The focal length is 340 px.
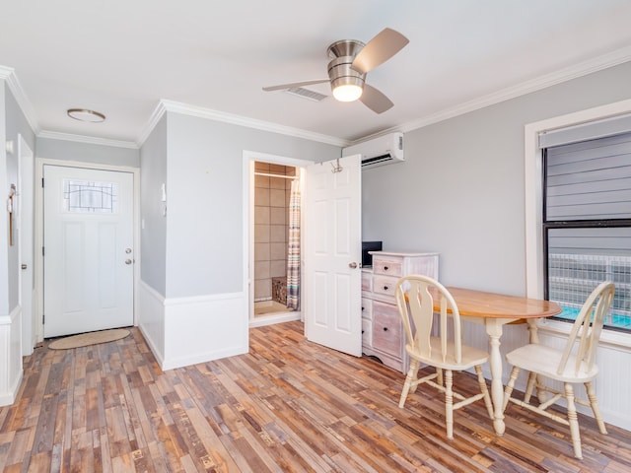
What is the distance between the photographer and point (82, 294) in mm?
3998

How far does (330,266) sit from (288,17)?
2.32 meters

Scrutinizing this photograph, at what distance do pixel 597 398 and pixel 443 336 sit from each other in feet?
3.90

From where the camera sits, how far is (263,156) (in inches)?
138

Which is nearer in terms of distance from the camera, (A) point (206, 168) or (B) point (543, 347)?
(B) point (543, 347)

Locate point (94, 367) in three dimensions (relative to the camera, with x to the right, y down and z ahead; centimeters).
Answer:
(-199, 118, 303)

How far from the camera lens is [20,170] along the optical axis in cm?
293

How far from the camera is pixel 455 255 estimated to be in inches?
121

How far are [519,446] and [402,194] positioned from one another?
2349 millimetres

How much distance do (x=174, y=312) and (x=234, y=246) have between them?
2.66 feet

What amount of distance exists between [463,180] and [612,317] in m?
1.46

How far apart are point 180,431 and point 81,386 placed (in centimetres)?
118

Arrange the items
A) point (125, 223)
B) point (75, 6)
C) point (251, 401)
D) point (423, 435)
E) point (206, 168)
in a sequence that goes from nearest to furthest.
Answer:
point (75, 6)
point (423, 435)
point (251, 401)
point (206, 168)
point (125, 223)

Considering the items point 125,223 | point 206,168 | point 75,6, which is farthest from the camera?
point 125,223

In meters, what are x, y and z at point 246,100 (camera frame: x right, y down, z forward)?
(-0.59, -1.18, 2.90)

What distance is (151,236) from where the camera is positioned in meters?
3.62

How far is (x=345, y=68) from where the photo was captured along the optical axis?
2004mm

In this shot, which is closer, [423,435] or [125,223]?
[423,435]

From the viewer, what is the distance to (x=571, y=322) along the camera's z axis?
94.6 inches

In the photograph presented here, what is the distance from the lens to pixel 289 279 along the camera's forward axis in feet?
15.9

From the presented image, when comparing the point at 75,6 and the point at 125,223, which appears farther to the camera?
the point at 125,223

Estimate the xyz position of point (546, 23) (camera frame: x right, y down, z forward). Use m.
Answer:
(1.27, -1.17, 1.85)

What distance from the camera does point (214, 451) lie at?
1.87m
